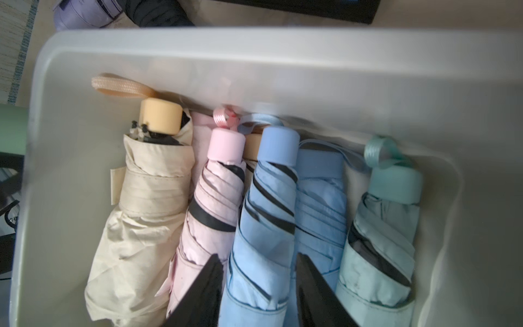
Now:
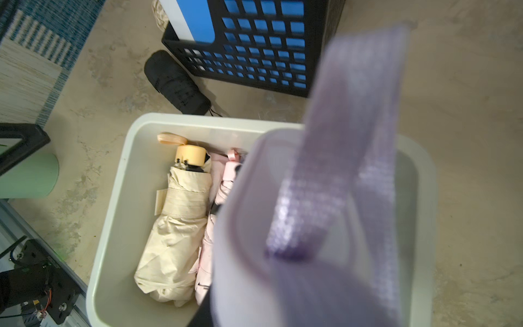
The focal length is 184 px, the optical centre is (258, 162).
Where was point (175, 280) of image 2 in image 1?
[133, 308]
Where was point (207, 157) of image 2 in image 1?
[186, 119]
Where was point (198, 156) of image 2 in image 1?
[168, 118]
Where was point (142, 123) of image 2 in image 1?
[51, 51]
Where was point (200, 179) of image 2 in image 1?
[169, 157]
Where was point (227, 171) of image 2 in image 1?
[212, 145]
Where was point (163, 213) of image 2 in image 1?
[119, 205]
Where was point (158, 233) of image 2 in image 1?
[108, 238]
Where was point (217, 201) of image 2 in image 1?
[197, 195]
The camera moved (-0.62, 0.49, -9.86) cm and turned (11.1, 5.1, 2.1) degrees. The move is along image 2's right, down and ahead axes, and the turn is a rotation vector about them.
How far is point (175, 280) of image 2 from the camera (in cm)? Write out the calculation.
Match in image 1: (133, 308)
Lens distortion: small, but non-square pixels can throw off triangulation
Depth ~ 20.4 cm
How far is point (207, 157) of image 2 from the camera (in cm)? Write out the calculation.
Match in image 1: (186, 119)
Lens distortion: small
Corrected for the turn = (186, 119) rotated by (-11.1, -5.1, -2.1) degrees = (168, 157)
Parallax in x = 168 - 207 = -39 px
Pixels from centre = 168 - 258 = -90 px
Depth = (focal length * move right - pixels from centre * move ahead) / parallax = (184 * (-0.62) - (-90) * (-9.86)) / (-39) = (-114.08 - 887.4) / (-39) = -1001.48 / (-39) = 25.7 cm
